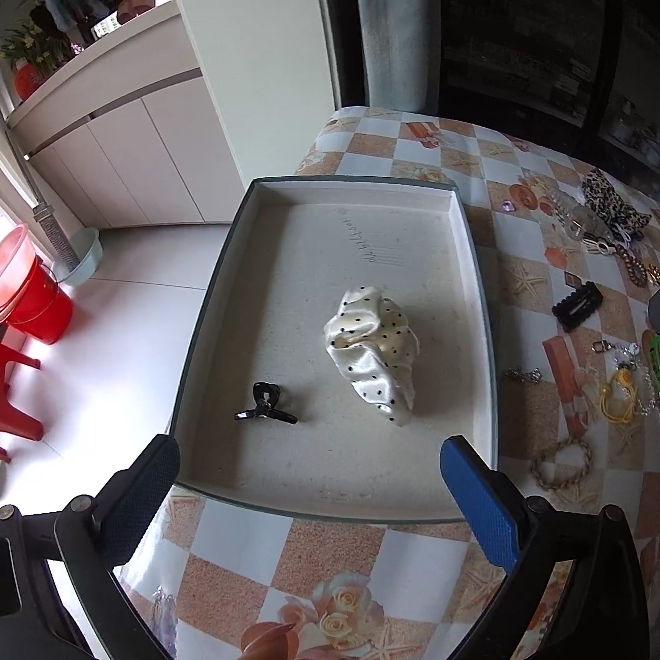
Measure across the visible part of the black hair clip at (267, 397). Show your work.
Actual span ≈ 2.3 cm
Edges: (266, 416), (269, 383)
Apparent span = √((269 - 266)² + (416 - 383)²) = 33 px
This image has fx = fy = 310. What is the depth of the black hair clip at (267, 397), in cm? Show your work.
Depth = focal length × actual span / apparent span = 310 × 2.3 / 33 = 21.6 cm
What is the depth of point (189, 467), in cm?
19.8
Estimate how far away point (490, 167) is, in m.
0.32
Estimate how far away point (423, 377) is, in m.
0.21
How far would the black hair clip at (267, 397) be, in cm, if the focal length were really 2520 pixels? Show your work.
Depth = focal length × actual span / apparent span = 2520 × 2.3 / 33 = 175.6 cm
